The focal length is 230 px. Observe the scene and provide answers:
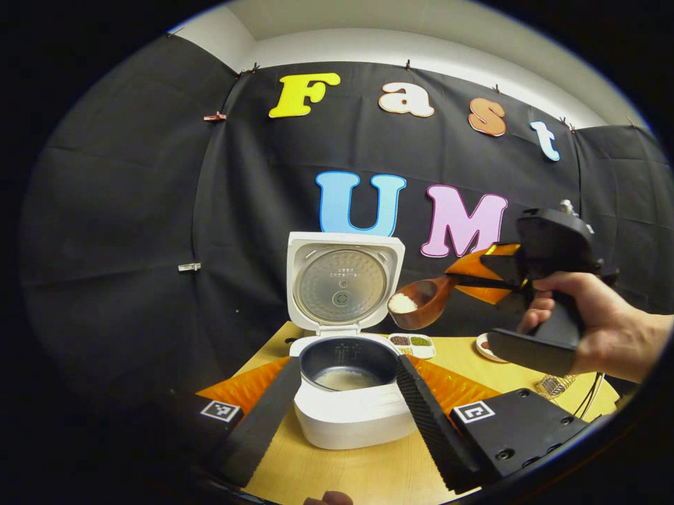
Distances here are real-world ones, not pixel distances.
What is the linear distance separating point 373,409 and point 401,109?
40.86 inches

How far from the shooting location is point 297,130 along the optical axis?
29.76 inches

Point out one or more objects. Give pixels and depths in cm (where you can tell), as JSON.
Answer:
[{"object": "pale wooden tabletop", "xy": [373, 469]}, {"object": "dark inner pot", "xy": [349, 361], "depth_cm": 48.0}, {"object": "wooden spoon", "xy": [423, 301]}]

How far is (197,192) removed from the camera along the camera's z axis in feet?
2.579

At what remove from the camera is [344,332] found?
19.50 inches

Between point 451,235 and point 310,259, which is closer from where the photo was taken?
point 310,259

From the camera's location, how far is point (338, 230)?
2.623ft

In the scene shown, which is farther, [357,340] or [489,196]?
[489,196]

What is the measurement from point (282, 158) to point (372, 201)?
392 millimetres

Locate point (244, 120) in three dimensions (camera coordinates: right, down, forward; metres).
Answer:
(-0.409, -0.657, 0.764)

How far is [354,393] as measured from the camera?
267 millimetres

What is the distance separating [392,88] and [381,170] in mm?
467

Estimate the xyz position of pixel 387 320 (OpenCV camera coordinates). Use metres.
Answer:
(0.198, 0.301, 0.825)

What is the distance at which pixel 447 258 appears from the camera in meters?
0.778

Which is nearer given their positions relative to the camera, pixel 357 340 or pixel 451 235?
pixel 357 340

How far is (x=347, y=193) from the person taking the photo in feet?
2.554

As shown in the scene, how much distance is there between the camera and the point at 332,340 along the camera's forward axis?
1.524ft

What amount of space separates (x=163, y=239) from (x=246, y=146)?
1.740 ft
